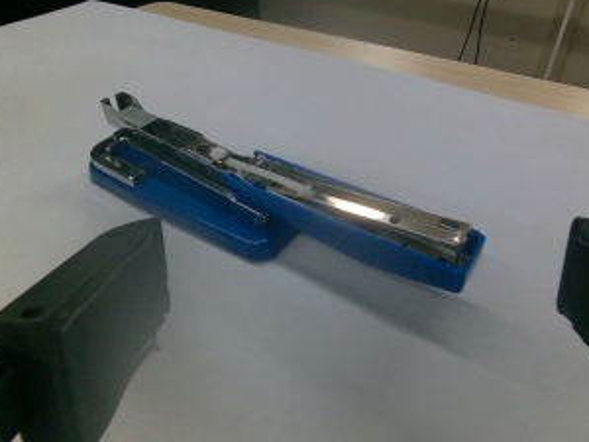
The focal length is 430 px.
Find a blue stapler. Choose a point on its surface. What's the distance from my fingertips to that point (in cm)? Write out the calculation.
Where the fingertips would meet: pixel (357, 230), depth ≈ 11.2 cm
Blue stapler: pixel (246, 201), depth ≈ 19.5 cm
Ahead = object depth − fingertip depth = 19.5 − 11.2 = 8.3 cm
Right of the fingertips ≈ -4.4 cm
Down from the fingertips ≈ -0.8 cm
Straight-line distance = √(ahead² + right² + down²) = √(8.3² + (-4.4)² + (-0.8)²) = 9.4 cm
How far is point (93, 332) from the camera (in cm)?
6.3
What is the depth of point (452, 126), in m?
0.283
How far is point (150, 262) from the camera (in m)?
0.080
